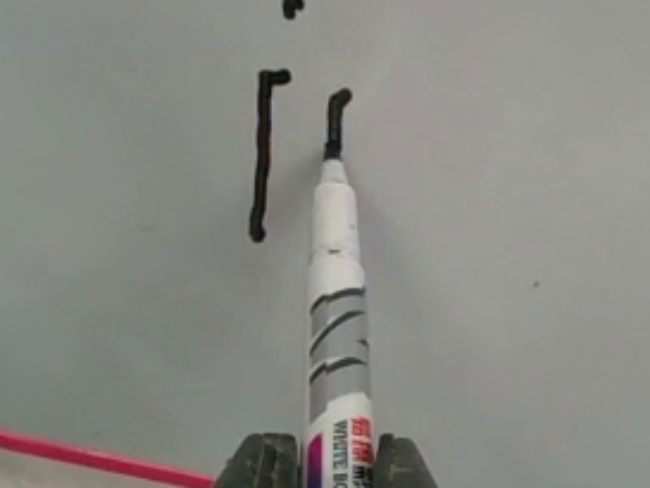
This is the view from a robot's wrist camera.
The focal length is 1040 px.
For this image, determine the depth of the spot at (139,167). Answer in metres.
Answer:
0.204 metres
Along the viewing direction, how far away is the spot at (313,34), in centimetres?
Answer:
18.4 centimetres
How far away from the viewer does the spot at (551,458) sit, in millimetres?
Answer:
238 millimetres
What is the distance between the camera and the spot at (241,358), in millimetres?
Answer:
230 millimetres
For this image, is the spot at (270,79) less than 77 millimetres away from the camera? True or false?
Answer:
false
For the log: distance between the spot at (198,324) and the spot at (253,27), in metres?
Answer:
0.071 metres
